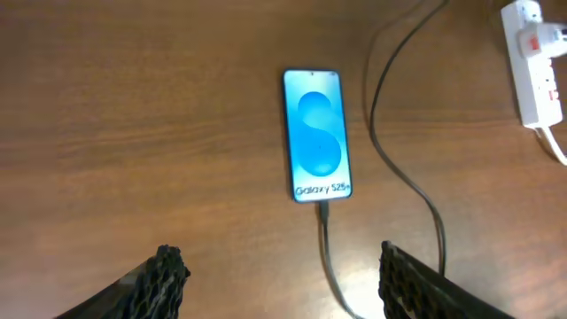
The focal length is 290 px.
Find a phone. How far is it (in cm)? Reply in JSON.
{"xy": [317, 145], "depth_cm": 33.8}
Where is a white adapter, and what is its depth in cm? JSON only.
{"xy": [536, 39], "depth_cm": 42.2}
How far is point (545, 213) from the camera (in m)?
0.45
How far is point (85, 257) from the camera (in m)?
0.27
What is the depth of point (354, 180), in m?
0.36
